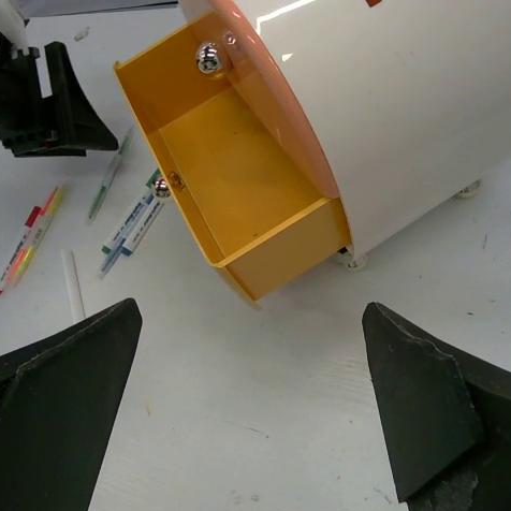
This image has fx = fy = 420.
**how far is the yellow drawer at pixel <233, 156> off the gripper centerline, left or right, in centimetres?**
2.6 to the left

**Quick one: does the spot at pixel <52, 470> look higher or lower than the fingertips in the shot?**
lower

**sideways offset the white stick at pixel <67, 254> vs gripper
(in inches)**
9.4 to the left

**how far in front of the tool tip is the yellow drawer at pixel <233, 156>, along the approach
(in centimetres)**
22.1

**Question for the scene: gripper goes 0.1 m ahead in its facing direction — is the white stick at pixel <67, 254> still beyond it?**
yes

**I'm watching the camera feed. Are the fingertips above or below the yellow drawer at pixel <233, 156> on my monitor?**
below

